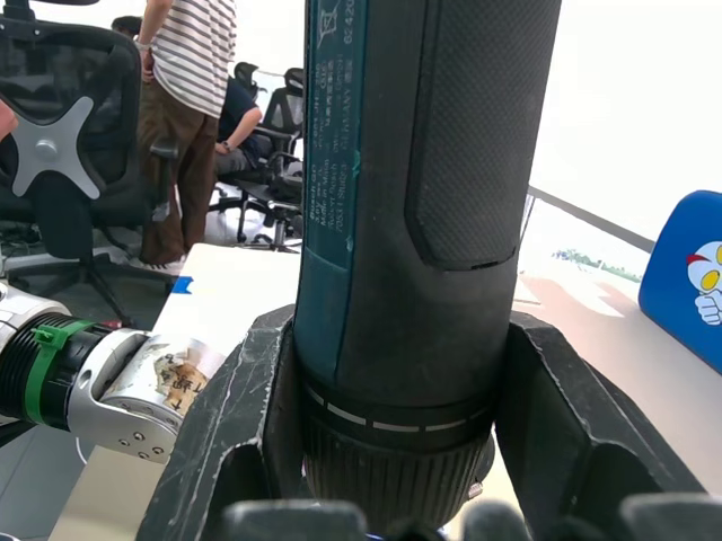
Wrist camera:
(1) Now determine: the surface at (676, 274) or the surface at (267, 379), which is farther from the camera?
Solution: the surface at (676, 274)
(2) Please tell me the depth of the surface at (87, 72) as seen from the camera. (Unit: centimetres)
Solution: 114.1 centimeters
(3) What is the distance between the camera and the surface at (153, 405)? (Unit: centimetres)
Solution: 20.8 centimeters
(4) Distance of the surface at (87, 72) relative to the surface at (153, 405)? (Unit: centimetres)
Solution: 126.1 centimeters
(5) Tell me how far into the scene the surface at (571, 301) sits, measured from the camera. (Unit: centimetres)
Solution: 64.9 centimeters
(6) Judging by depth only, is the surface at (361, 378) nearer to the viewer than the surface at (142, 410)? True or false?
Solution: true
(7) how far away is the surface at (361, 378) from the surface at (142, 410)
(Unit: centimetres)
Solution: 18.2 centimeters
